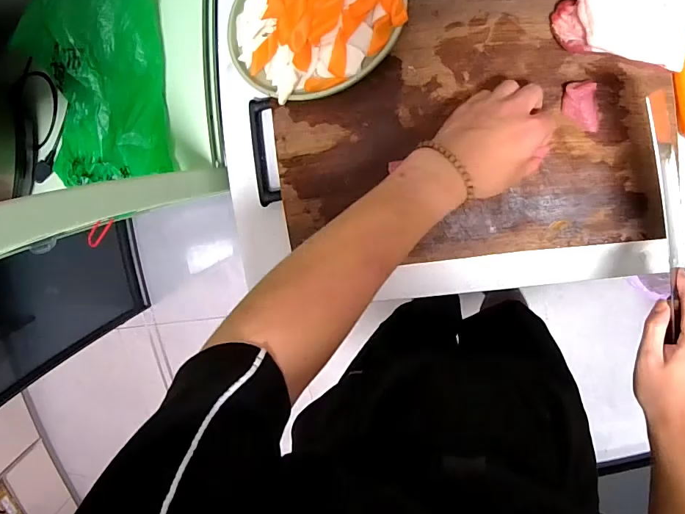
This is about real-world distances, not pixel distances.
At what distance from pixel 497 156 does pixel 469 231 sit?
12.5 cm

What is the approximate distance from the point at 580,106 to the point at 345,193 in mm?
262

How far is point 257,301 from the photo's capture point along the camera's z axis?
0.30 meters

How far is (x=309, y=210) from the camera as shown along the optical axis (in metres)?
0.50

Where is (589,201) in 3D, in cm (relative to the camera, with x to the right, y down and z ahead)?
(25.7, -6.2, 42.6)

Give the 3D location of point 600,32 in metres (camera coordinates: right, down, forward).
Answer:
(0.230, -0.225, 0.346)

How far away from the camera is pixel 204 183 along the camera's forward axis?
594mm

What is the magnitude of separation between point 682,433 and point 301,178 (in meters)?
0.46

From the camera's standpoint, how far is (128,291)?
155.2 cm

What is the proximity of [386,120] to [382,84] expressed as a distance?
0.04m

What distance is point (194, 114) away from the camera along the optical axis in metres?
0.55

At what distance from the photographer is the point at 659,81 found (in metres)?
0.38

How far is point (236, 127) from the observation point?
52.1 cm

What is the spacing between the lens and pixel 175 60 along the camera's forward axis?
0.55 m

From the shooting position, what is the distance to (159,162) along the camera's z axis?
0.55 meters

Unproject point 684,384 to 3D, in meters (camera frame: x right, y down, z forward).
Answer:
(0.284, 0.109, 0.293)

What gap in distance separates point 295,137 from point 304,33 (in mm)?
117
